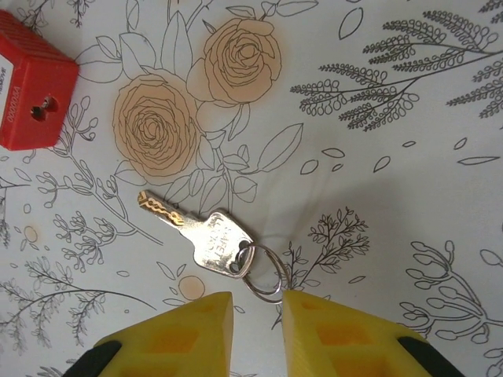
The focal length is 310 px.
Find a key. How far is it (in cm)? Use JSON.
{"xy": [217, 237], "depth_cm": 11.4}
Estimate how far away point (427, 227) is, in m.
0.09
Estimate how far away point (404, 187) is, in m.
0.09
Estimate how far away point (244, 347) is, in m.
0.12
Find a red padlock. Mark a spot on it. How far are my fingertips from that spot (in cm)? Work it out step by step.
Where the fingertips would meet: at (257, 305), depth: about 9.3 cm
Red padlock: at (37, 74), depth: about 10.7 cm
Ahead = object depth - fingertip depth = 10.7 - 9.3 = 1.4 cm
Right of the fingertips: about -7.8 cm
Down from the fingertips: about -7.6 cm
Total distance = sqrt(ahead^2 + right^2 + down^2) = sqrt(1.4^2 + (-7.8)^2 + (-7.6)^2) = 11.0 cm
